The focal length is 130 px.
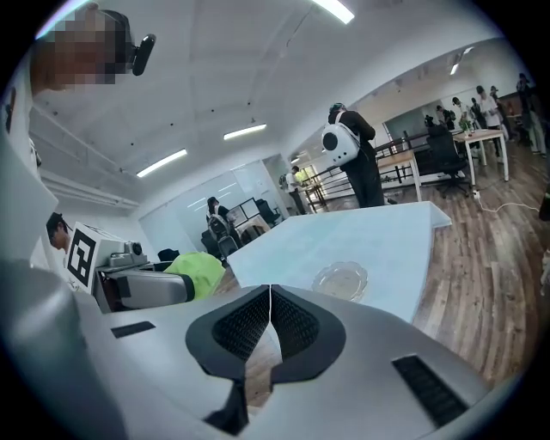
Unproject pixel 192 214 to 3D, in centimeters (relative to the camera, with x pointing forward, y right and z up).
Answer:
(322.9, -225.3, 15.4)

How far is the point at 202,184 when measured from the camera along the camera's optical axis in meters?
3.329

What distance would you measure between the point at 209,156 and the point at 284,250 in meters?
3.844

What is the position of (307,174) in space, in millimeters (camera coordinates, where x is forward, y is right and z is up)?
(4577, 1187, 1665)

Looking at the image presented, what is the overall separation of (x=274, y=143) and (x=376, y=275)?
4.839 m

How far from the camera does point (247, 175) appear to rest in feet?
12.712

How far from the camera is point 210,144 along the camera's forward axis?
3.311m

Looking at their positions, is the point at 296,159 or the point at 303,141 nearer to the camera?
the point at 303,141

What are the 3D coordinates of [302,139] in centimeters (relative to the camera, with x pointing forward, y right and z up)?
(367.5, 85.1, 253.3)

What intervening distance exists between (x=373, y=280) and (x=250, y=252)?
2.776ft

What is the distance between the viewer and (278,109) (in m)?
3.390

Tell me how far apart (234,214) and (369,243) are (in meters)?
3.066

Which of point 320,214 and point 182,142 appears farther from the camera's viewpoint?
point 182,142

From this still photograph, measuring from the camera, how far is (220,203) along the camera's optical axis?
11.608ft

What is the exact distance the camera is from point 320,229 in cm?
75.9

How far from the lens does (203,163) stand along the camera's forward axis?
3294 mm

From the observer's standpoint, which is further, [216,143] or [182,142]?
[216,143]

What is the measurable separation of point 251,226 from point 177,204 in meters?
2.153

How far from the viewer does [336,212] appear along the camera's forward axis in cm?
86.9

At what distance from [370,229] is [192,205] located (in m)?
3.861

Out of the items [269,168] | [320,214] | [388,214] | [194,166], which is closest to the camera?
[388,214]

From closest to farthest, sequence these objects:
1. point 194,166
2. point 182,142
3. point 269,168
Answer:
point 182,142 → point 194,166 → point 269,168

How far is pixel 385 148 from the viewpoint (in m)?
2.301
